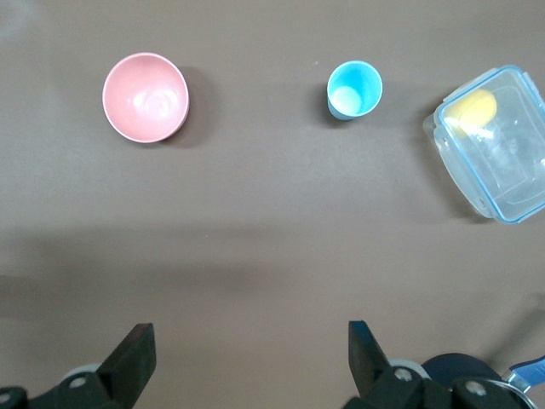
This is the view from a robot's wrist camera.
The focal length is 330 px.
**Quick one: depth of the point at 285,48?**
The depth is 21.2 inches.

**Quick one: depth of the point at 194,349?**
The depth is 22.8 inches.

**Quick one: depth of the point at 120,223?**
The depth is 22.4 inches.

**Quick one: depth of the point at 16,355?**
The depth is 23.5 inches.

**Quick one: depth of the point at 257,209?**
The depth is 21.9 inches.

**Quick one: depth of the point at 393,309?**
The depth is 22.0 inches.

